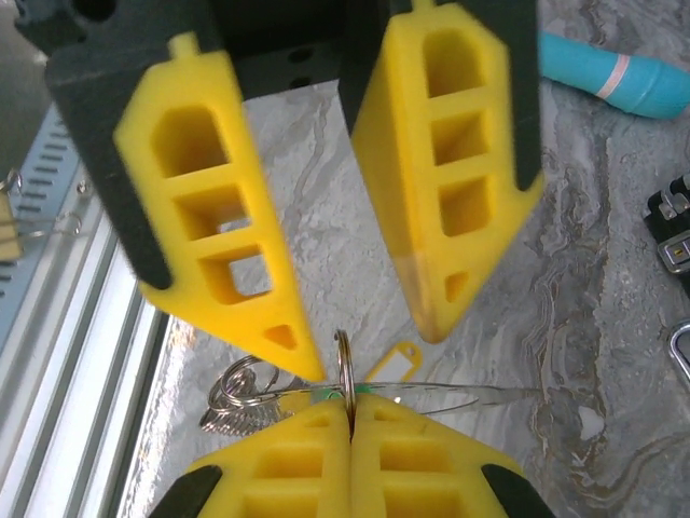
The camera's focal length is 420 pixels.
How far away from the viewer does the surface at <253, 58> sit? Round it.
About 4 in

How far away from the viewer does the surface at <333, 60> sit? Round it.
About 4 in

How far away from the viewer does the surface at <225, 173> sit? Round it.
About 3 in

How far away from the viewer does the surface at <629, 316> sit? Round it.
About 12 in

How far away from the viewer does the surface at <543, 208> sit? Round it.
About 14 in

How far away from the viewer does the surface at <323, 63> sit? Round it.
About 4 in

